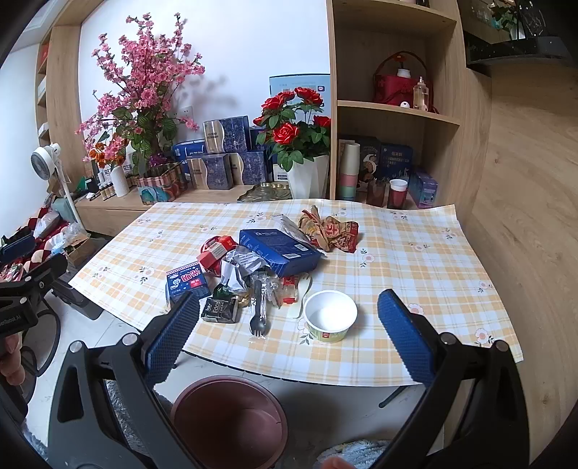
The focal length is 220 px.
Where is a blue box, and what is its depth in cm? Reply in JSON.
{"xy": [284, 253], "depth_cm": 43.4}
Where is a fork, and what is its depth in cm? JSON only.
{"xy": [257, 324], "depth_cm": 35.9}
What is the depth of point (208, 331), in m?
0.362
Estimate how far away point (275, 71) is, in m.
0.835
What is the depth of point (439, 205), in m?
0.694
